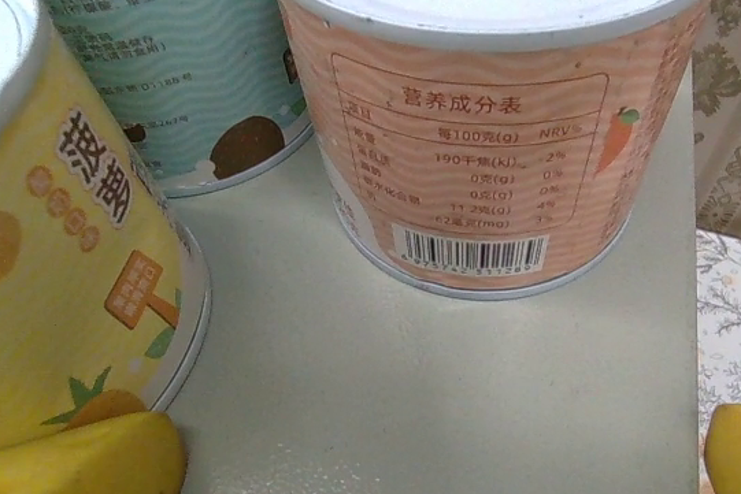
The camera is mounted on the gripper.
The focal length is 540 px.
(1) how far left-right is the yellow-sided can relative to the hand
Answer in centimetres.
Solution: 5.2 centimetres left
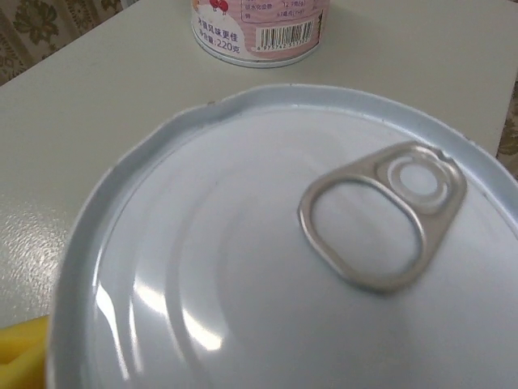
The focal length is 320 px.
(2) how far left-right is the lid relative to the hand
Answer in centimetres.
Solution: 0.8 centimetres right
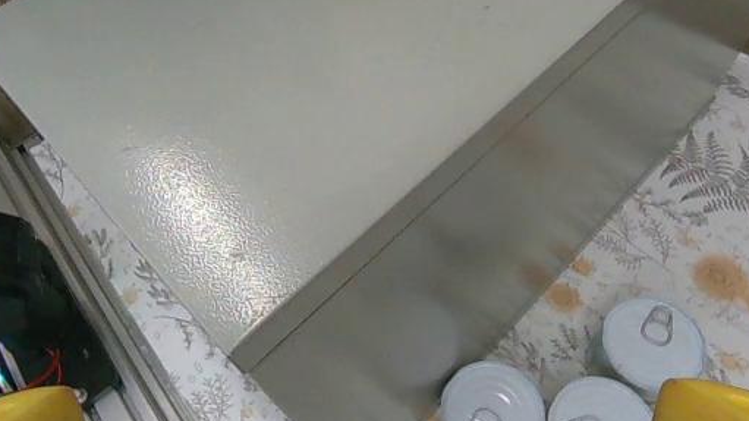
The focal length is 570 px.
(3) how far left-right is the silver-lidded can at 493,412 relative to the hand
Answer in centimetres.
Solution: 9.6 centimetres right
